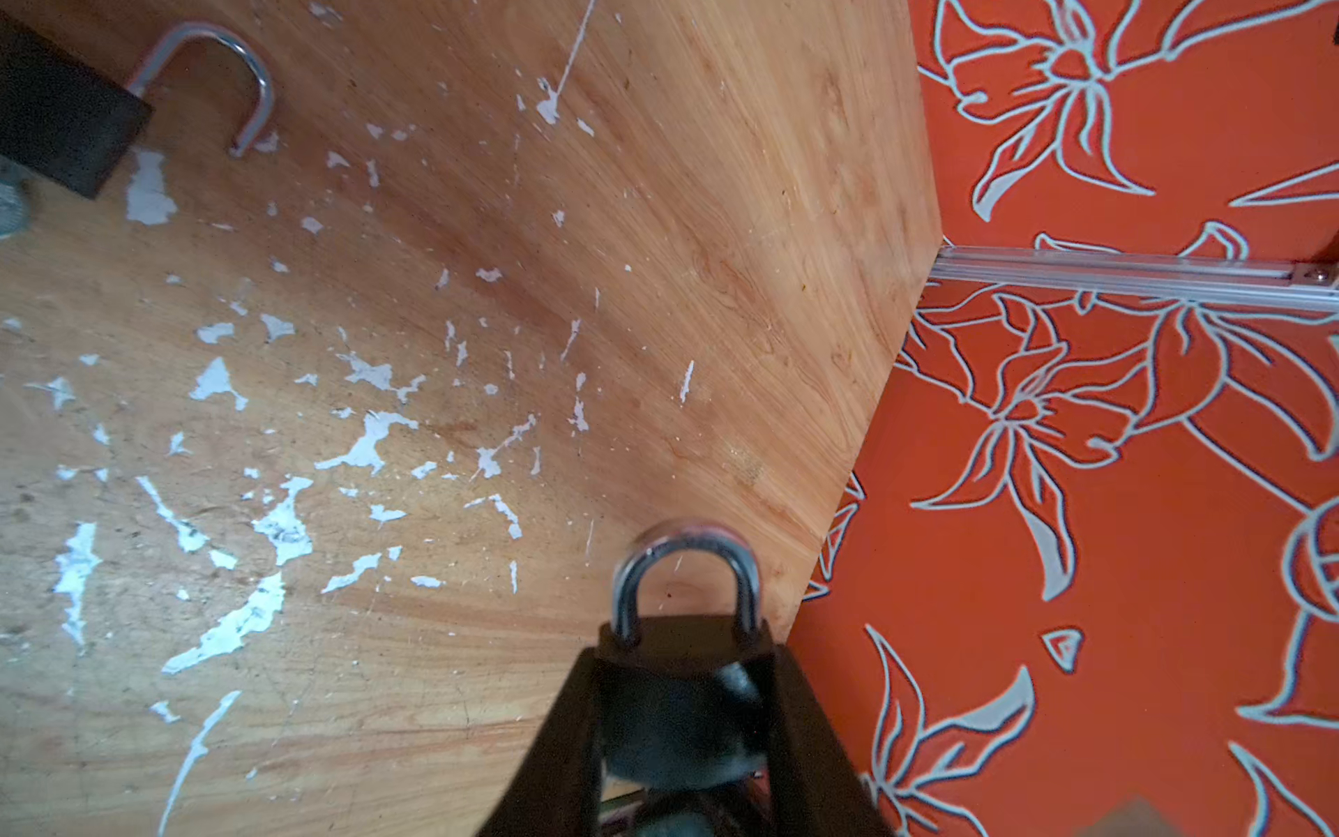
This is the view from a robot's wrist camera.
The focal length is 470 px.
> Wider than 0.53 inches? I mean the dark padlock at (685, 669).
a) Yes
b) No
a) Yes
